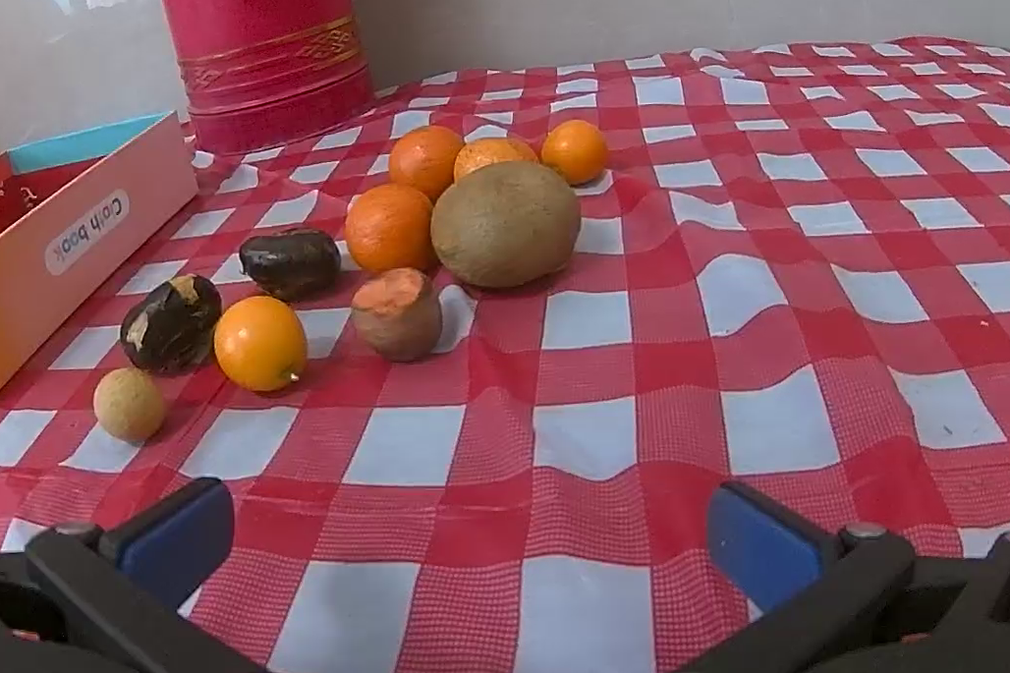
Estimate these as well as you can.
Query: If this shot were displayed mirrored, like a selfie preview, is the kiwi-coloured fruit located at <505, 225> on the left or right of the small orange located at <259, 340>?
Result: left
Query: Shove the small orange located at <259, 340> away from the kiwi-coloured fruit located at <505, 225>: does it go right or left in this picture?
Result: left
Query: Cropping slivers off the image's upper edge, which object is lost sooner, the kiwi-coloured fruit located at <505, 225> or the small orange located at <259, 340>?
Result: the kiwi-coloured fruit
